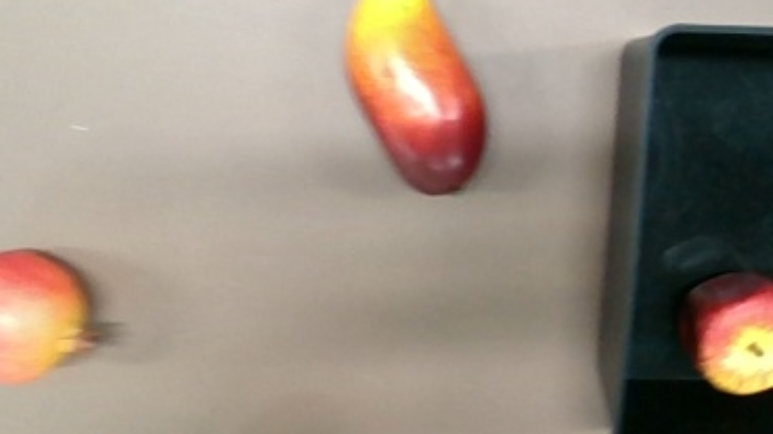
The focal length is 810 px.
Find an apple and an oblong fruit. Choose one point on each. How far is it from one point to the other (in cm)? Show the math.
Apple: pixel (742, 330), depth ~ 46.9 cm
Oblong fruit: pixel (417, 89), depth ~ 43.9 cm
Gap in the image plane ~ 22.9 cm
Depth gap = 46.9 - 43.9 = 3.0 cm
Total distance = sqrt(gap in the image plane**2 + depth gap**2) = sqrt(22.9**2 + 3.0**2) = 23.1 cm
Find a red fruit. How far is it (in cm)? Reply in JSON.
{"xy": [11, 313], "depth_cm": 46.2}
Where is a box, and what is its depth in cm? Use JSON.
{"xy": [757, 135], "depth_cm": 50.2}
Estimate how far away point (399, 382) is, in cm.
54.4
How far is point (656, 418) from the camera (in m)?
0.504
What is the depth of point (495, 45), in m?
0.484
